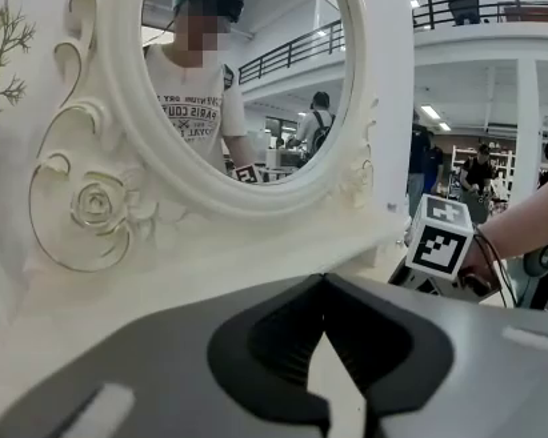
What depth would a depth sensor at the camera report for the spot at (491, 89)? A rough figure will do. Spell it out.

one hundred fifty-nine centimetres

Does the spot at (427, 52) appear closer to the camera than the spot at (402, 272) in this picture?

no

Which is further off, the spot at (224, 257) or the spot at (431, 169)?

the spot at (431, 169)

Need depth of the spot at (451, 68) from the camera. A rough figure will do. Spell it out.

one hundred fifty-four centimetres

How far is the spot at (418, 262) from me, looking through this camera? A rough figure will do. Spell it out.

twenty centimetres

